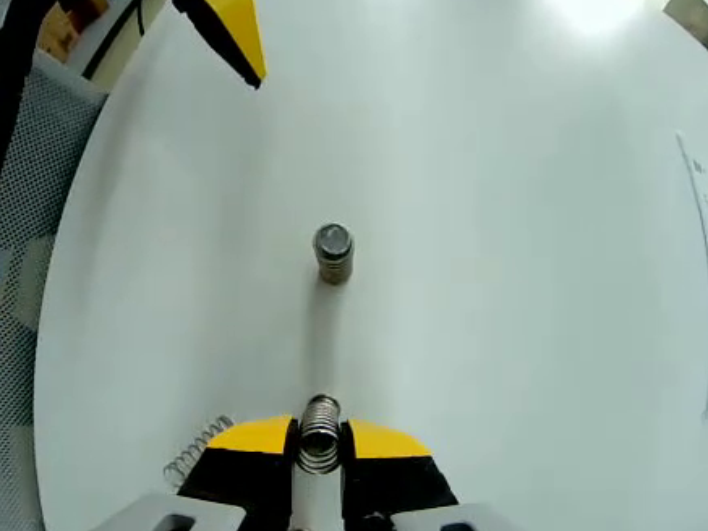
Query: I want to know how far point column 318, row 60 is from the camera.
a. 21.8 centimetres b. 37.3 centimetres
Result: a.
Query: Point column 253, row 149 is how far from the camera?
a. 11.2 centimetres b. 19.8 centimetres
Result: b.
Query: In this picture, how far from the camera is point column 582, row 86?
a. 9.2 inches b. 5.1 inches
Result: a.
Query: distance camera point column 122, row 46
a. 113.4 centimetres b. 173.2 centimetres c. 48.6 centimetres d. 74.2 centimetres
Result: a.
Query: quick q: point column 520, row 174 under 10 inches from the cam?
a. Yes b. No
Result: a.
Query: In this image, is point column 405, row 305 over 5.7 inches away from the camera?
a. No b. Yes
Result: b.
